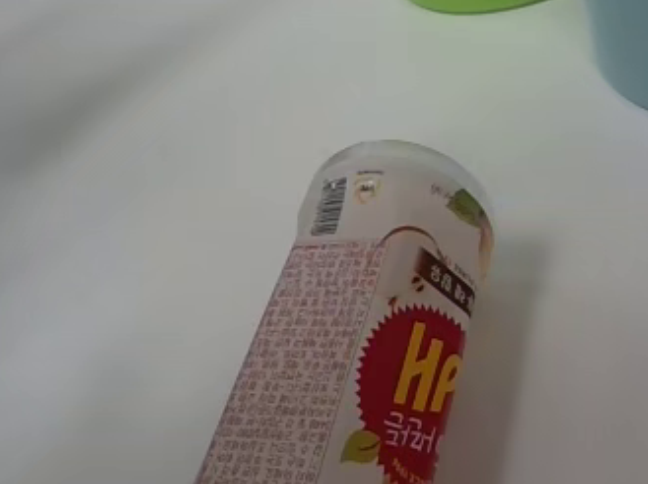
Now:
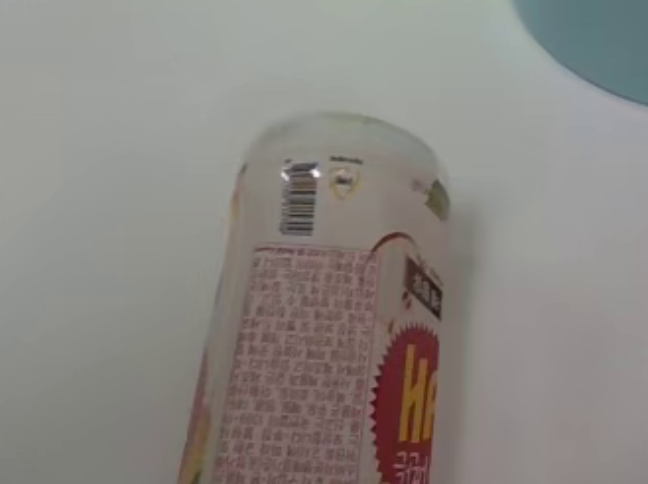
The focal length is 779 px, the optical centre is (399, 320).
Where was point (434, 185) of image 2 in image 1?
[459, 193]
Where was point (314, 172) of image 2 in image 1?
[344, 185]
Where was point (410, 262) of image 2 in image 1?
[426, 254]
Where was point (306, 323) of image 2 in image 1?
[316, 299]
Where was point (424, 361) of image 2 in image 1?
[438, 342]
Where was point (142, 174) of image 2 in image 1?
[267, 243]
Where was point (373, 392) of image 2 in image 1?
[362, 350]
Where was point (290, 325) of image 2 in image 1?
[303, 302]
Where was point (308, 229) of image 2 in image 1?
[333, 229]
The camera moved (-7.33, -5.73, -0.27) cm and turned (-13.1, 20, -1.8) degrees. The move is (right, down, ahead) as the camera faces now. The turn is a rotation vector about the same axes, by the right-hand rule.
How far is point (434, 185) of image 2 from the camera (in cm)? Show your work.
Match in image 1: (459, 193)
Lens distortion: small
With the camera's turn undone = (459, 193) rotated by (13.1, -20, 1.8) degrees = (182, -13)
Disparity in x = 182 - 434 = -252 px
Pixels from centre = 182 - 399 = -217 px
Depth = (focal length · move right - pixels from centre · move ahead) / disparity = (779 · (-7.33) - (-217) · (-0.27)) / (-252) = (-5710.07 - 58.59) / (-252) = -5768.66 / (-252) = 22.9 cm
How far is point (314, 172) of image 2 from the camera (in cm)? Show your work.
Match in image 1: (344, 185)
Lens distortion: small
With the camera's turn undone = (344, 185) rotated by (13.1, -20, 1.8) degrees = (43, -41)
Disparity in x = 43 - 314 = -271 px
Pixels from centre = 43 - 399 = -356 px
Depth = (focal length · move right - pixels from centre · move ahead) / disparity = (779 · (-7.33) - (-356) · (-0.27)) / (-271) = (-5710.07 - 96.12) / (-271) = -5806.19 / (-271) = 21.4 cm
